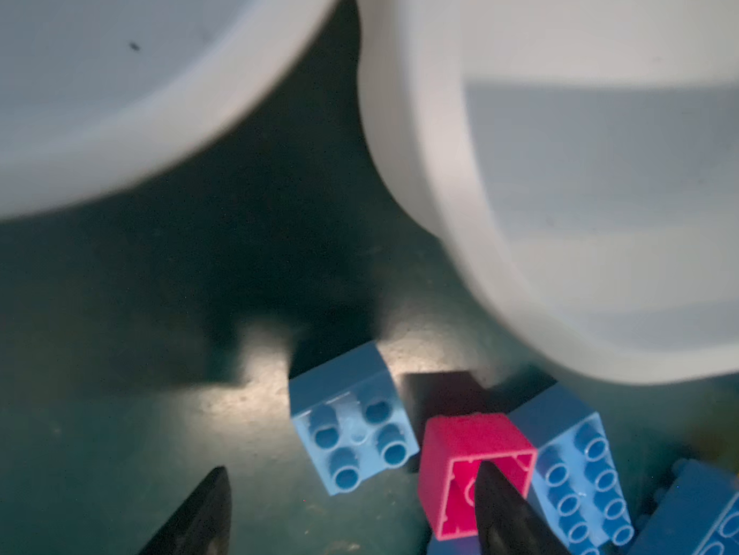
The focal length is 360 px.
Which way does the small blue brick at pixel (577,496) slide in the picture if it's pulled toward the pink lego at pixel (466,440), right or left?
Left
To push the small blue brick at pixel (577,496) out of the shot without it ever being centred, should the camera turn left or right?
Left
